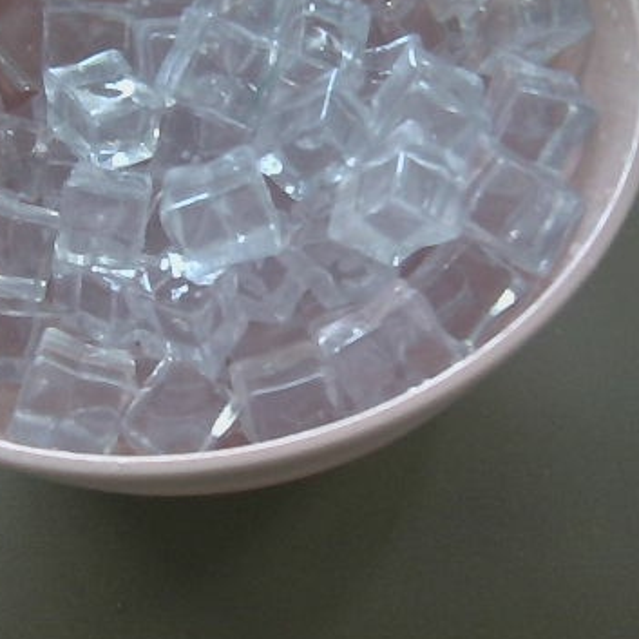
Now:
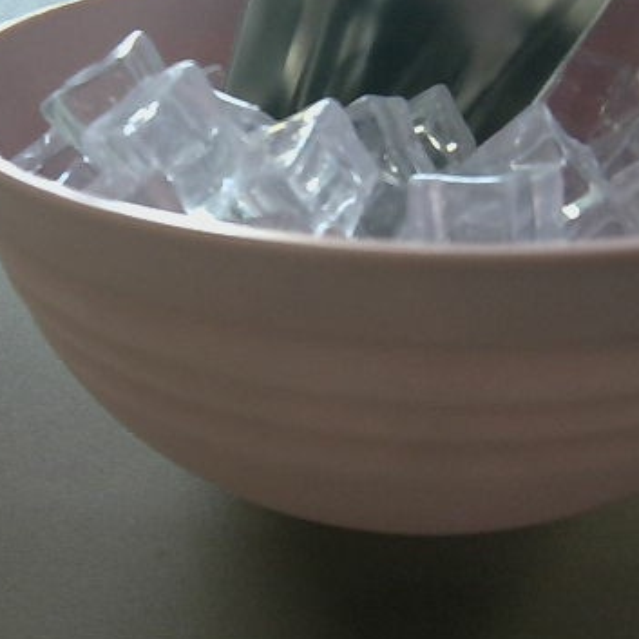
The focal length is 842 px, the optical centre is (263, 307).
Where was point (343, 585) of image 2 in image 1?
hidden
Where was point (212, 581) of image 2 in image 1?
hidden
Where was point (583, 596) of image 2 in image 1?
hidden
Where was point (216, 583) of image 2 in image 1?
hidden
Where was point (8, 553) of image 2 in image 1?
out of view
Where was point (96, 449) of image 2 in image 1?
out of view
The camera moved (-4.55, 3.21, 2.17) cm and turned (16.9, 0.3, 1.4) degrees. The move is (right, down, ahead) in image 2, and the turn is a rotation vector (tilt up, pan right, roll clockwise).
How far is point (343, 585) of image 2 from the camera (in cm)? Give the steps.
Same point in image 1: hidden, so can't triangulate
Depth ≈ 20.8 cm
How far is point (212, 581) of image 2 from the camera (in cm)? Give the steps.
Same point in image 1: hidden, so can't triangulate
Depth ≈ 21.1 cm
